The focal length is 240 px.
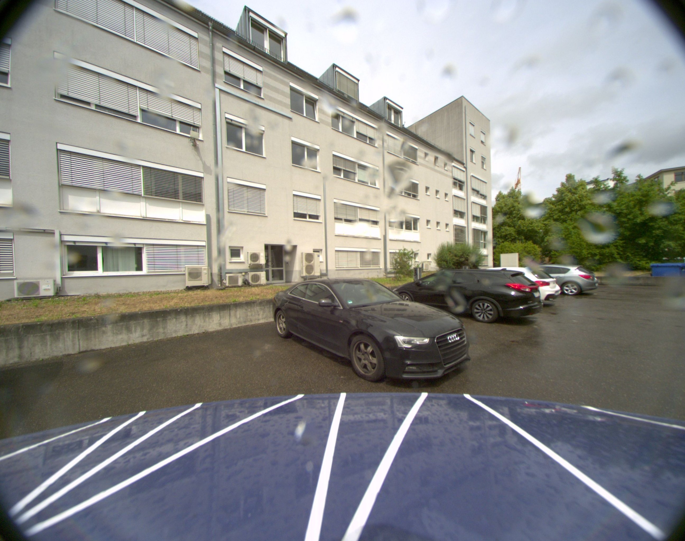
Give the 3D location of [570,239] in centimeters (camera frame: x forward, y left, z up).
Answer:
(2223, -2096, 309)

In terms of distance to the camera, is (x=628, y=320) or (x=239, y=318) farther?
(x=628, y=320)

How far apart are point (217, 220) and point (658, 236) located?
1179 inches

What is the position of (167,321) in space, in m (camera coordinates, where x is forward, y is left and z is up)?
(5.47, 4.02, -1.09)

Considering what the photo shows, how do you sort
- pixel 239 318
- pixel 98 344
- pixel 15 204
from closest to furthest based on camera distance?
1. pixel 98 344
2. pixel 239 318
3. pixel 15 204

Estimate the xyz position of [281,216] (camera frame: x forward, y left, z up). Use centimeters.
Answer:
(1299, 336, 308)

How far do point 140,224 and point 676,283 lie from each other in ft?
81.8

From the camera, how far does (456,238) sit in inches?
991

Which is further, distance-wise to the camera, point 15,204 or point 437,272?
point 437,272

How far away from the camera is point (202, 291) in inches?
398

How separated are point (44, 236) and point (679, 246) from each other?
35.6m

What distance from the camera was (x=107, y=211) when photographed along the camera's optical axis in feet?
29.2

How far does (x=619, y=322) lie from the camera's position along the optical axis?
22.2 ft

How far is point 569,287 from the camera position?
11379mm

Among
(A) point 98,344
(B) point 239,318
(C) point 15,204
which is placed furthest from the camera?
(C) point 15,204

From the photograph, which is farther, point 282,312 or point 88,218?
point 88,218

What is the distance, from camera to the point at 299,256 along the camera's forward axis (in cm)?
1368

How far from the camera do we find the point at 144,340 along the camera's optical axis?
205 inches

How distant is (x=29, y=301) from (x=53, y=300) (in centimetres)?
48

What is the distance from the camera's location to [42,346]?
4.33m

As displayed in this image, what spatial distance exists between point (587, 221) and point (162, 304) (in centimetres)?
3218

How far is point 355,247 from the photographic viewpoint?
16022mm

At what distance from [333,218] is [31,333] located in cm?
1273
